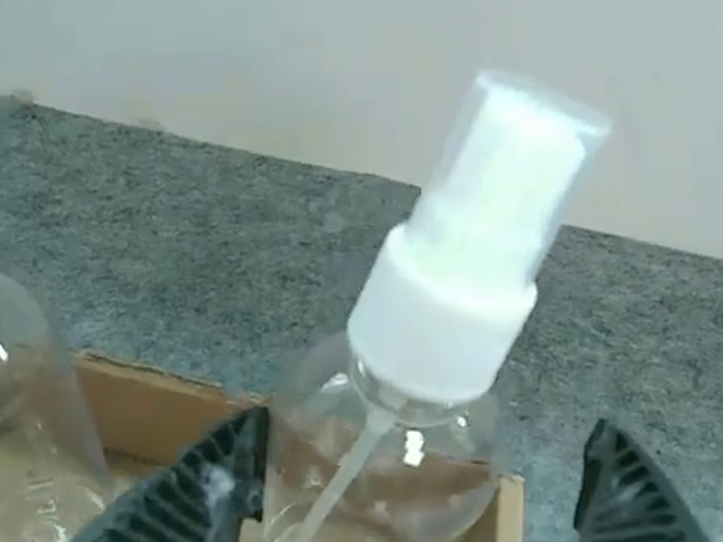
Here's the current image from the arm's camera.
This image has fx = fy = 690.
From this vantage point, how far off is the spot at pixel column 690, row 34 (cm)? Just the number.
24
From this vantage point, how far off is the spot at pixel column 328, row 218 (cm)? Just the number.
28
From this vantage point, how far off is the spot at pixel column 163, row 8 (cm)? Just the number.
28
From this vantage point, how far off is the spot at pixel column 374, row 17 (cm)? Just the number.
26
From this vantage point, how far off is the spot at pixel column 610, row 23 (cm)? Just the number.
24
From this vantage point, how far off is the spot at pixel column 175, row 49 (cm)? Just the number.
29
